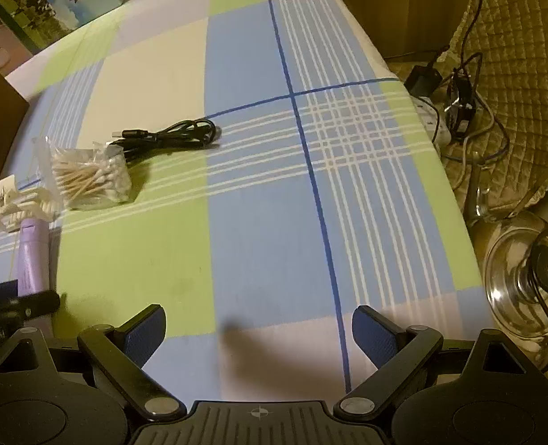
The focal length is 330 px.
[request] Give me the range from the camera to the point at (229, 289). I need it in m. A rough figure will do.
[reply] Approx. 0.20 metres
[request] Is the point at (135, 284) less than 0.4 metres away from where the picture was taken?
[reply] Yes
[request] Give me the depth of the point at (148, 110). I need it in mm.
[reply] Approx. 289 millimetres
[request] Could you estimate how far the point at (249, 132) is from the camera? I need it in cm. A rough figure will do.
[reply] Approx. 25 centimetres
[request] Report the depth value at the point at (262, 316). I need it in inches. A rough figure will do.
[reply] Approx. 8 inches
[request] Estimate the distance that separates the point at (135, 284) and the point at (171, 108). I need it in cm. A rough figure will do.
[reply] Approx. 16 centimetres
